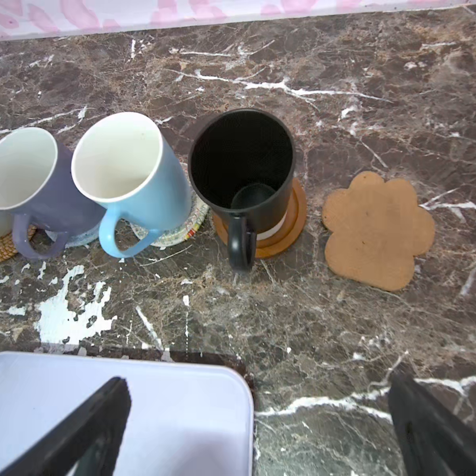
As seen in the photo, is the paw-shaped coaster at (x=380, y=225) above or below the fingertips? The paw-shaped coaster at (x=380, y=225) appears above the fingertips in the photo.
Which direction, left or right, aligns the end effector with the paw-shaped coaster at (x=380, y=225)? Right, that's it.
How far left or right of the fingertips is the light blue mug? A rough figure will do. 132 millimeters left.
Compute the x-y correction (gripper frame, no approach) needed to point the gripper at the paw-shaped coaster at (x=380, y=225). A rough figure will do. To center the paw-shaped coaster at (x=380, y=225) on the tool axis, the gripper moves 136 millimeters right and 32 millimeters down.
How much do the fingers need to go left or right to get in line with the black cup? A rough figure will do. 11 millimeters left to line up with the black cup.
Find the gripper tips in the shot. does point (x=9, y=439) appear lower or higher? In the shot, point (x=9, y=439) appears lower than the gripper tips.
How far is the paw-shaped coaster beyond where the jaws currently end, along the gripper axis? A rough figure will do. 201 millimeters or so.
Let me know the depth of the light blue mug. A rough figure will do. About 283 millimeters from the camera.
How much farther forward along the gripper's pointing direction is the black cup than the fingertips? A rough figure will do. 207 millimeters along the approach axis.
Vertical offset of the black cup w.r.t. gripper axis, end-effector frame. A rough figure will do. Looks like 38 millimeters up.
